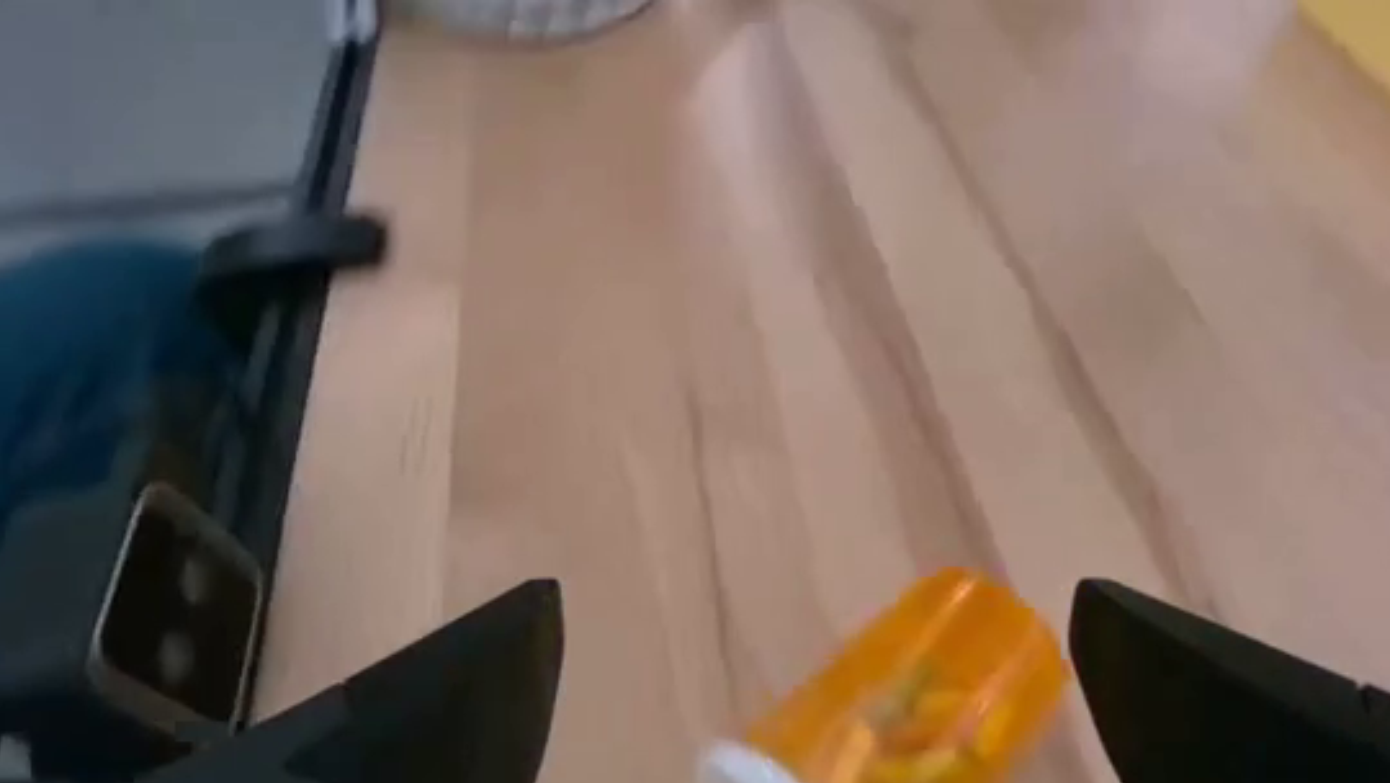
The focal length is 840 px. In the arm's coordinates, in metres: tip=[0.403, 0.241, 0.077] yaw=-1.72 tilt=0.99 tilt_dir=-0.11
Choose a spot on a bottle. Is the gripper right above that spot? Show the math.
Bottle: pixel (884, 735)
Spot straight below the gripper: (807, 725)
Offset right in the image ≈ 0.013 m
Offset up in the image ≈ -0.001 m
Image right, in the arm's axes = (cos(yaw), sin(yaw)) = (cos(-1.72), sin(-1.72)) = (-0.149, -0.989)
Image up, in the arm's axes = (-sin(yaw), cos(yaw)) = (0.989, -0.149)
Move = offset right × image right + offset up × image up = 0.013 × (-0.149, -0.989) + (-0.001) × (0.989, -0.149) = (-0.003, -0.013) m
New position = tip + move = (0.403, 0.241) + (-0.003, -0.013) = (0.400, 0.228) m
Length of the move = √((-0.003)² + (-0.013)²) = 0.013 m
Lined up (within 0.02 m)? 0.013 < 0.02, so yes
